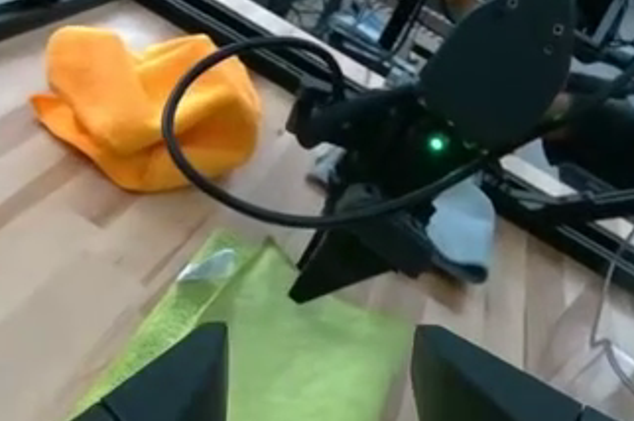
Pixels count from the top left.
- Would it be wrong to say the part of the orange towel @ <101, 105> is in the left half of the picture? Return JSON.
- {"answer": "no"}
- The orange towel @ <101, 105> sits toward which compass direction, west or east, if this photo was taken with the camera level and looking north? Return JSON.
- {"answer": "west"}
